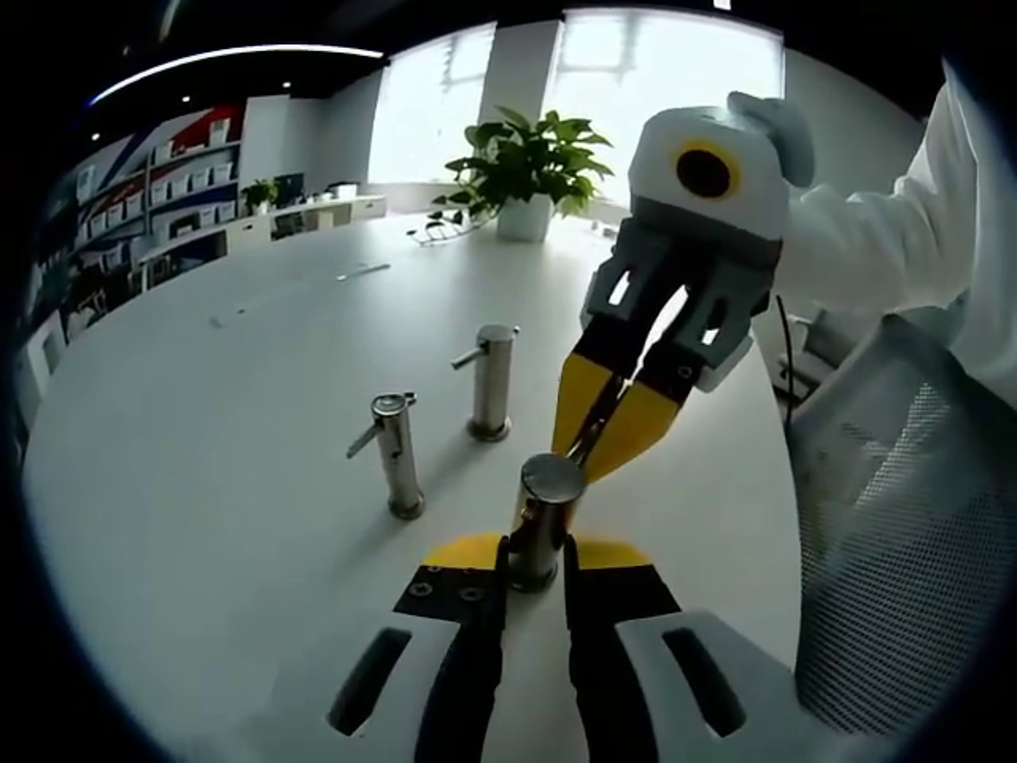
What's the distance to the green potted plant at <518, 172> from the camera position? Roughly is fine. 66 cm
